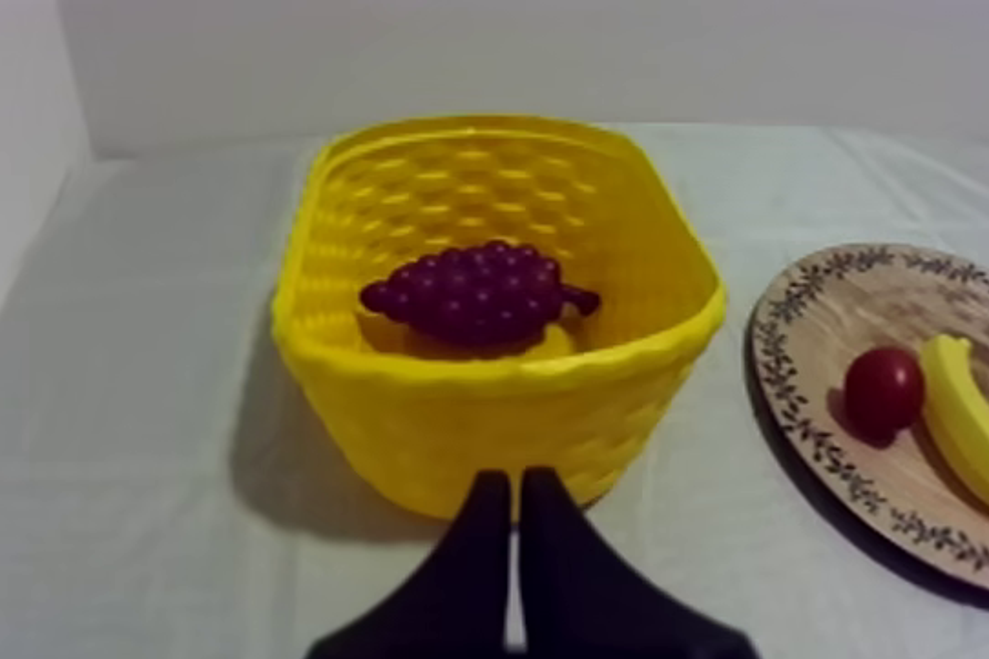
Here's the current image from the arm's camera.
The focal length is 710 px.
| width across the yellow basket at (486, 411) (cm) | 18 |
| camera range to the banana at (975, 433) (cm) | 33 |
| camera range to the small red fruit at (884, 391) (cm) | 35 |
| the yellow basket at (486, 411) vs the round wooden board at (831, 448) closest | yellow basket |
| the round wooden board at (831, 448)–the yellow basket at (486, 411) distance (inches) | 8 |
